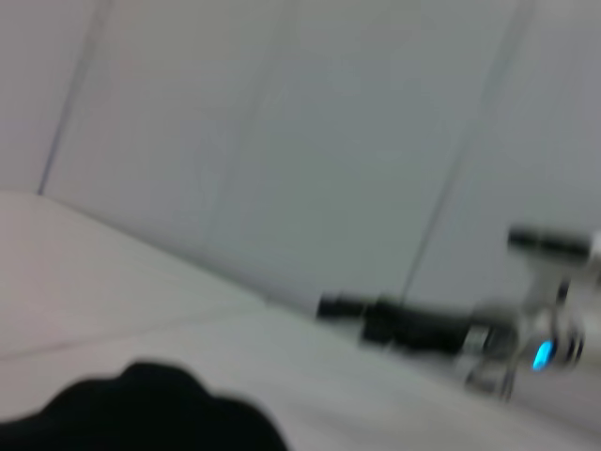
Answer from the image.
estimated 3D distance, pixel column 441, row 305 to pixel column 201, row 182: 46.7 cm
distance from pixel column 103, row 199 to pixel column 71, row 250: 25.1 cm
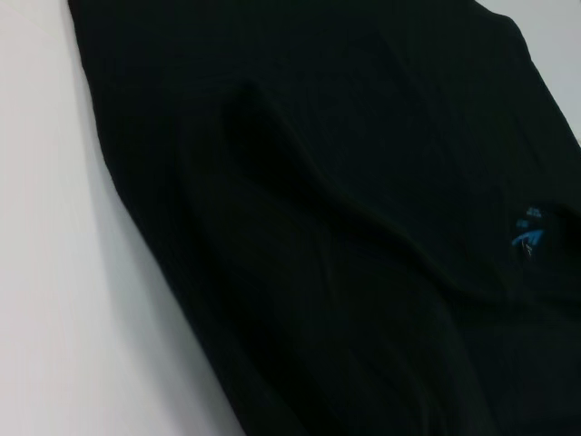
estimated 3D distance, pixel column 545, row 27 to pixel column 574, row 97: 12.9 cm
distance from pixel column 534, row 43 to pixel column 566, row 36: 16.3 cm
